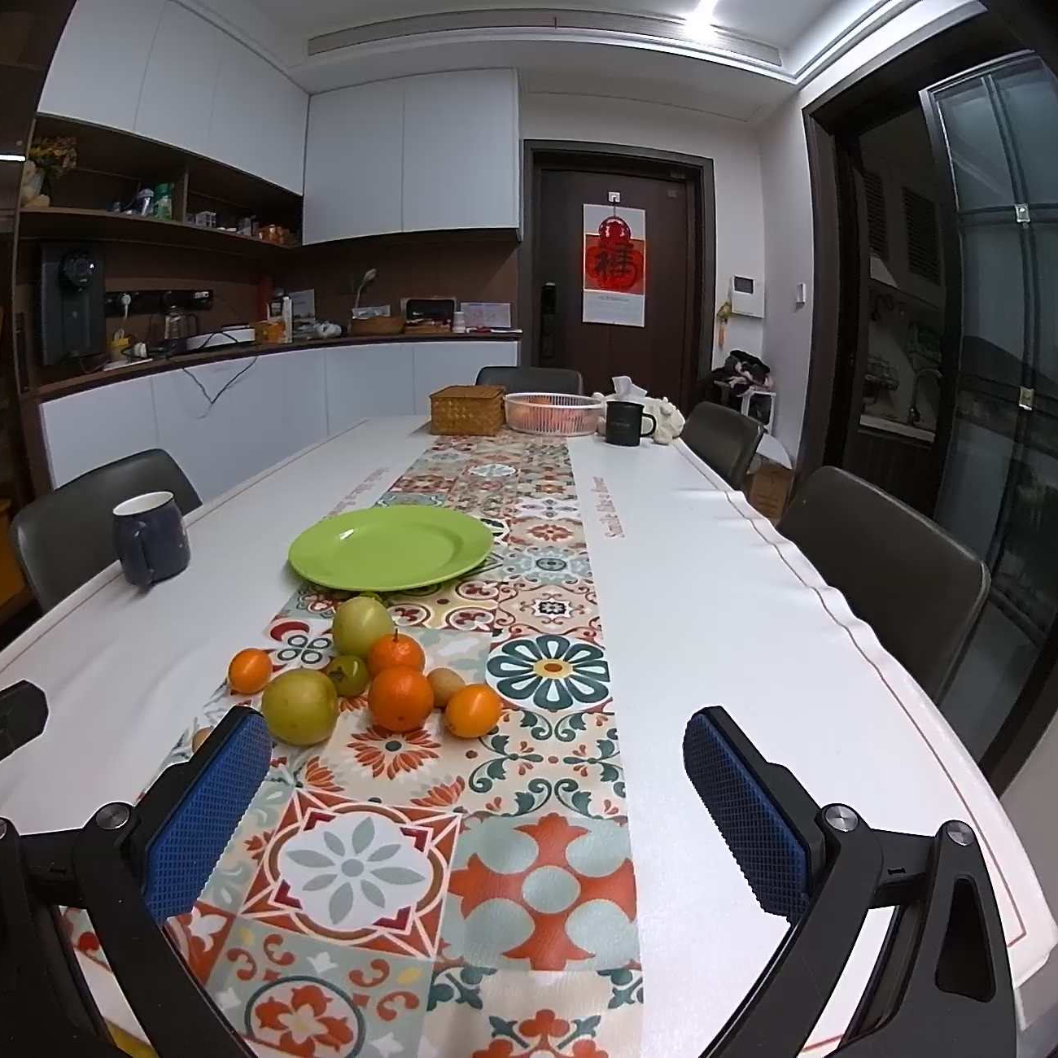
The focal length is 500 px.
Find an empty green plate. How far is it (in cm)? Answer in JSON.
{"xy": [391, 547], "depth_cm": 55.0}
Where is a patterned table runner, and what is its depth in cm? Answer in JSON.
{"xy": [470, 782], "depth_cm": 26.7}
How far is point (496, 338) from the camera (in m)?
2.041
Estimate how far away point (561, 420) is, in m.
1.136
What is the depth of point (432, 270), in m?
2.140
